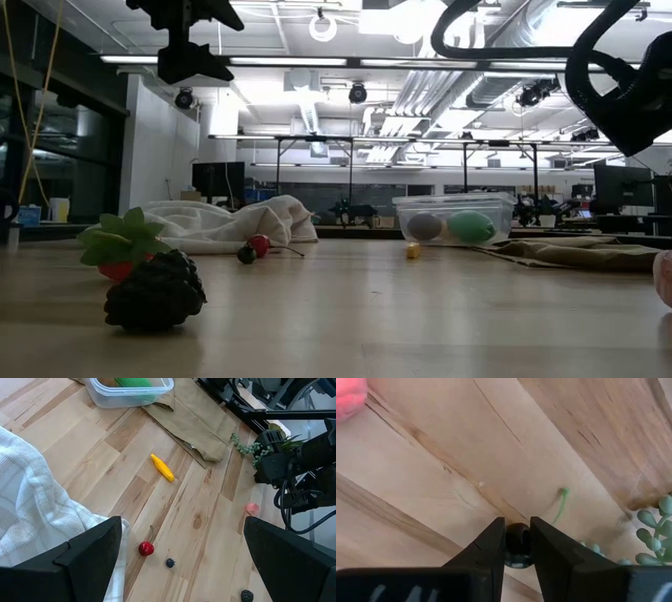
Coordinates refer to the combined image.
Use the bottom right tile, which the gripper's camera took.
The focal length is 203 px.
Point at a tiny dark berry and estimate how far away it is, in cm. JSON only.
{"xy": [516, 546], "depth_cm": 11.0}
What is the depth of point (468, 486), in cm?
11.0
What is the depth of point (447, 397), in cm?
8.5
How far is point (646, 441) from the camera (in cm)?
10.7
